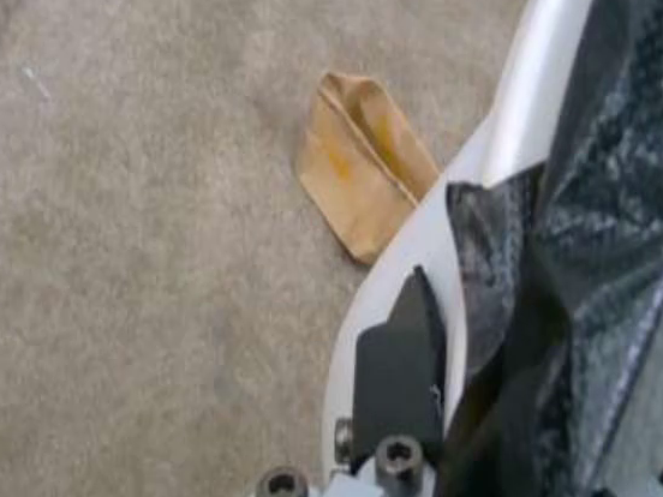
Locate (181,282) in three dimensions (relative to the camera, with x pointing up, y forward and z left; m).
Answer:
(-0.024, 0.526, 0.129)

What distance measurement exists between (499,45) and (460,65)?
0.119m

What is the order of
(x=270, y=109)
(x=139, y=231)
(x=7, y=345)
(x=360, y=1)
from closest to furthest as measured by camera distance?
(x=7, y=345)
(x=139, y=231)
(x=270, y=109)
(x=360, y=1)

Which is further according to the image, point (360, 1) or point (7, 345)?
point (360, 1)

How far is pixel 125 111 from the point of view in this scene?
23.51 inches

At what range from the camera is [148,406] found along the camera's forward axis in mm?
459

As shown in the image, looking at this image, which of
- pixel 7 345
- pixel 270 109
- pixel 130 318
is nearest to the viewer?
pixel 7 345

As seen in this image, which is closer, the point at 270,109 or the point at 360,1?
the point at 270,109

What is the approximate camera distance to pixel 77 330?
1.541 ft

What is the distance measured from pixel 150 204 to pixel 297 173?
0.160 metres

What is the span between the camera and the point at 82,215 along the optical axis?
522 millimetres

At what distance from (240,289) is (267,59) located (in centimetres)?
26.4

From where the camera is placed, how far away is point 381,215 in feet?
1.978

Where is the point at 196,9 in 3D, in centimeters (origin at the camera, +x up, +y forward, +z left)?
(20.7, 71.5, 15.4)

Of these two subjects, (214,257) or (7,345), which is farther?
(214,257)

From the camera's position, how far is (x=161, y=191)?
567 mm

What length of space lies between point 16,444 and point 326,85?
37.9 centimetres

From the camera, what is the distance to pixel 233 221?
58.1 centimetres

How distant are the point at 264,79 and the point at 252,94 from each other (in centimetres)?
3.0

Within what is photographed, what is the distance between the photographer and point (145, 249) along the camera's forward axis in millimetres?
529

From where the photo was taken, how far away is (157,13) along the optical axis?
0.685 metres

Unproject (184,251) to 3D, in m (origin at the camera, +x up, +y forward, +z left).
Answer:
(-0.003, 0.543, 0.130)

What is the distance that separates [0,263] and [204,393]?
17.1cm
